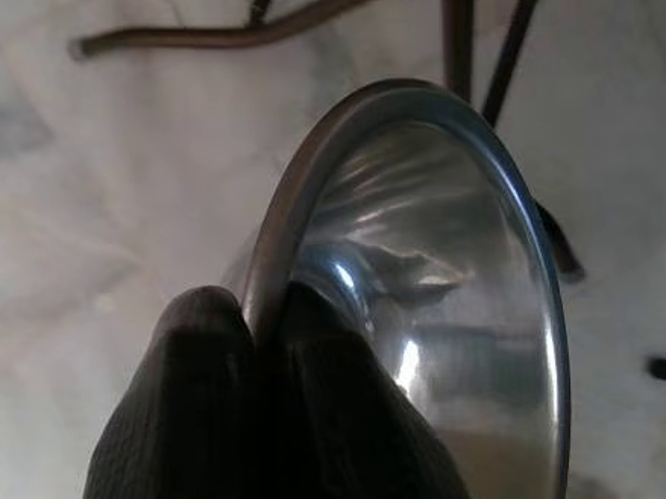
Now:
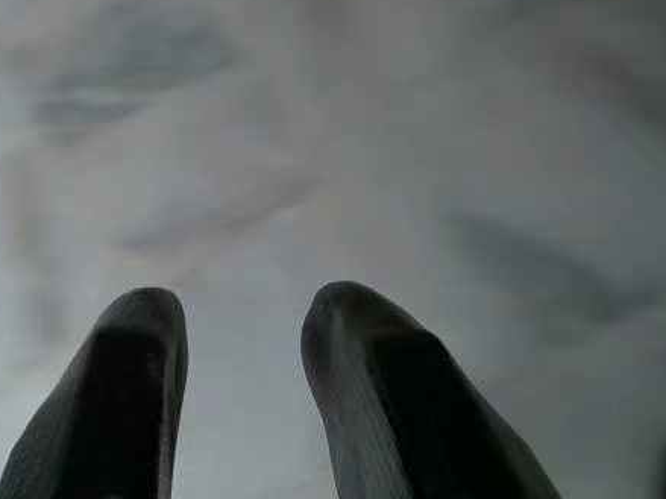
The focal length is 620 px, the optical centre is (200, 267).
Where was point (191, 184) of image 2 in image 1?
[3, 271]
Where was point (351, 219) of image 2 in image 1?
hidden
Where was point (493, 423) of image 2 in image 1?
on the gripper
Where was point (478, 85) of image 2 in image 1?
hidden
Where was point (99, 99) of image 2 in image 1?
out of view
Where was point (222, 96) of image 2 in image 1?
[38, 174]
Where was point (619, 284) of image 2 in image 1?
hidden
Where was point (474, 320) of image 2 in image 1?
hidden
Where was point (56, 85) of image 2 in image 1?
out of view
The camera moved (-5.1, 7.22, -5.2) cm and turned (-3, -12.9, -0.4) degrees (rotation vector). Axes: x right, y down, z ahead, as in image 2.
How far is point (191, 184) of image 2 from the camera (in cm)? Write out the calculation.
Same point in image 1: (3, 271)
Lens distortion: small
With the camera's turn undone = (3, 271) rotated by (3, 12.9, 0.4) degrees = (149, 238)
Disparity in y = 238 - 184 = 54 px
Pixels from centre = 238 - 267 = -29 px
Depth = (focal length * move down - pixels from centre * move ahead) / disparity = (620 * 7.22 - (-29) * (-5.2)) / 54 = (4476.4 - 150.8) / 54 = 4325.6 / 54 = 80.1 cm
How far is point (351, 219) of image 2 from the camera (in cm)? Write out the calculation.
Same point in image 1: hidden, so can't triangulate
Estimated depth ~ 78.6 cm
